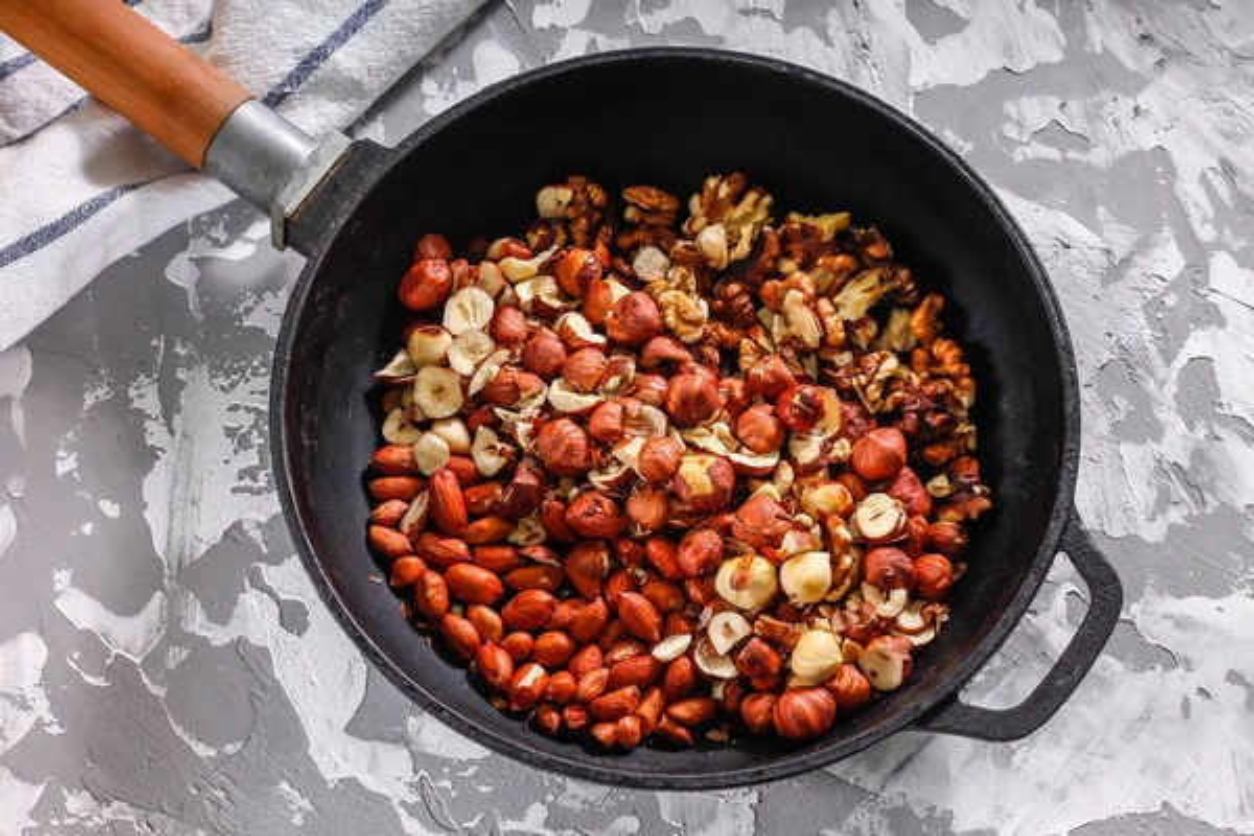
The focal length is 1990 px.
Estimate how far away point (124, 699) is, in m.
0.679
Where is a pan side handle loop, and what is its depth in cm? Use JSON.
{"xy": [1064, 663], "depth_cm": 60.2}
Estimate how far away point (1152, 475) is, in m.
0.689
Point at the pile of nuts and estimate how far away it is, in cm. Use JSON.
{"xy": [674, 467], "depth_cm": 61.4}
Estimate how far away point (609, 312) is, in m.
0.644
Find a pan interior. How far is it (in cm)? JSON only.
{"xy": [671, 153], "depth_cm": 68.4}
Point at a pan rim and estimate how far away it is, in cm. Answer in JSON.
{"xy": [609, 761], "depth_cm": 61.3}
